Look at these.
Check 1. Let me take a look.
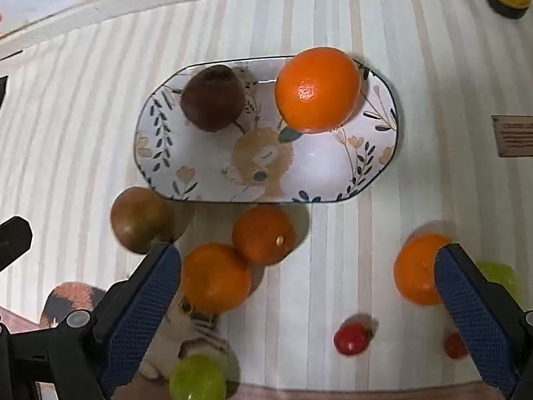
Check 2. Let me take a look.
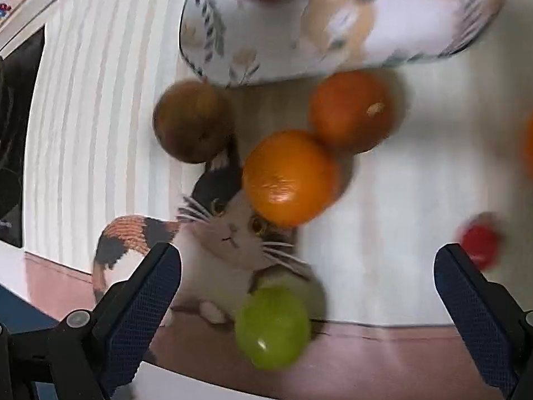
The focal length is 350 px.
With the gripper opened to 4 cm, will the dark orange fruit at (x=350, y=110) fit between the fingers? No
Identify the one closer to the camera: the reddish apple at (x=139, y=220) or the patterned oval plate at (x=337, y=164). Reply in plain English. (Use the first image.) The nearer one is the reddish apple.
